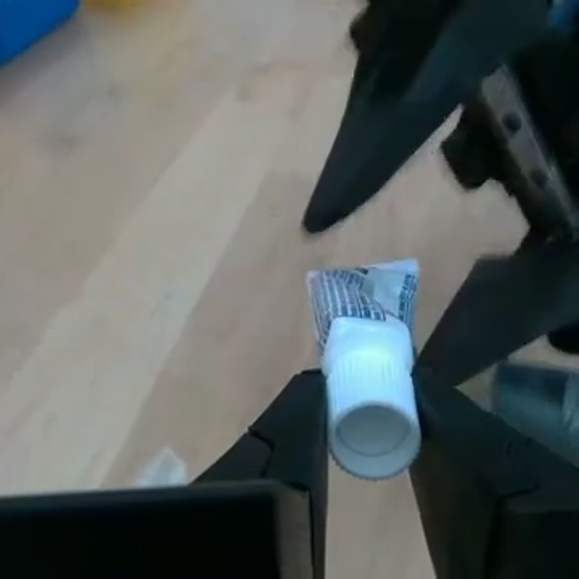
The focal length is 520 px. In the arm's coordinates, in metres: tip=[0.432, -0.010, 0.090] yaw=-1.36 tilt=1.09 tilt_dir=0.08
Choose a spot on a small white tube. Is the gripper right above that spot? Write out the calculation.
Small white tube: pixel (364, 344)
Where the gripper would land: (367, 387)
Gap right in the picture: about -0.005 m
Gap up in the picture: about 0.002 m
Picture right, in the arm's axes = (cos(yaw), sin(yaw)) = (cos(-1.36), sin(-1.36)) = (0.209, -0.978)
Picture up, in the arm's axes = (-sin(yaw), cos(yaw)) = (0.978, 0.209)
Move = gap right * picture right + gap up * picture up = -0.005 * (0.209, -0.978) + 0.002 * (0.978, 0.209) = (0.001, 0.005) m
Goal = tip + move = (0.432, -0.010) + (0.001, 0.005) = (0.433, -0.005) m
Distance to move = sqrt(0.001^2 + 0.005^2) = 0.005 m
Lined up (within 0.02 m)? 0.005 < 0.02, so yes
